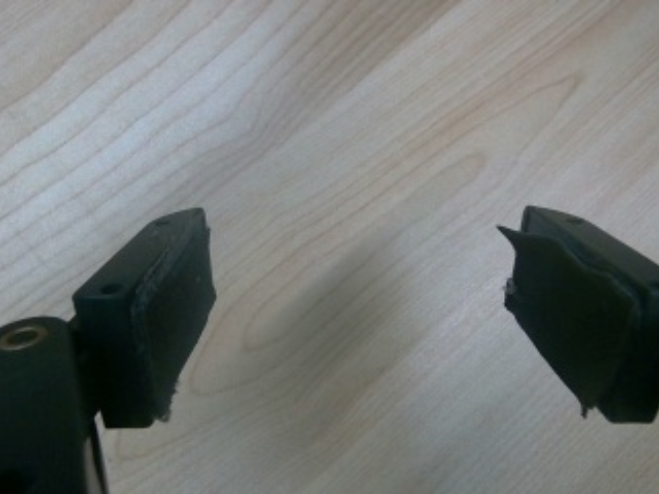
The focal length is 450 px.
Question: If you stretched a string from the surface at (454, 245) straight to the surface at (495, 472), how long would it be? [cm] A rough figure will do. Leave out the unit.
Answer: 8

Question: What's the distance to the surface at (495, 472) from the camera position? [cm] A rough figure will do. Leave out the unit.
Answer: 15

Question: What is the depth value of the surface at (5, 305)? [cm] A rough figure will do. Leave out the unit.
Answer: 14

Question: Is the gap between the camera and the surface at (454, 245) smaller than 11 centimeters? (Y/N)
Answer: N

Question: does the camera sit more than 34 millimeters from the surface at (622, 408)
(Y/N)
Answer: Y

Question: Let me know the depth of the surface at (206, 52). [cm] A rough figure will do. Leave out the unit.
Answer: 15

